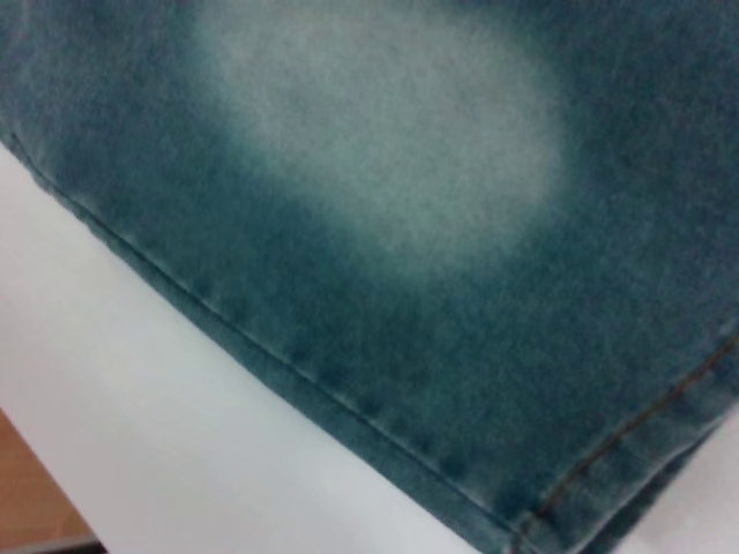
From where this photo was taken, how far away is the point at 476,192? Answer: 241 mm
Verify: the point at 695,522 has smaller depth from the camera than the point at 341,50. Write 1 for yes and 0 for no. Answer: 1
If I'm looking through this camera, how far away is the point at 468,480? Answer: 223 mm
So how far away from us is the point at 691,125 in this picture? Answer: 217 mm
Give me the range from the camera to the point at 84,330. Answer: 302 mm
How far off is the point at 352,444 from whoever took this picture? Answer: 241 mm
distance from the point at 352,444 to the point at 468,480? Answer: 42 mm
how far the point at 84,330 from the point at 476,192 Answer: 178 mm
